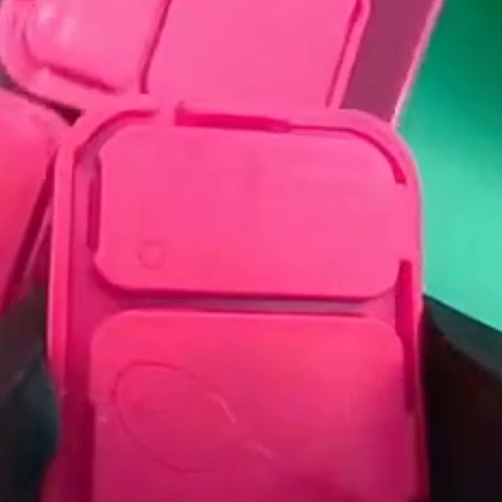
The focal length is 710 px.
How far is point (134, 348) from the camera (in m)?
0.079
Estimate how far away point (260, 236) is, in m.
0.083
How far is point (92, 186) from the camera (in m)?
0.085
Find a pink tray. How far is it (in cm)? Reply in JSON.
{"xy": [234, 284], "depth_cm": 8.2}
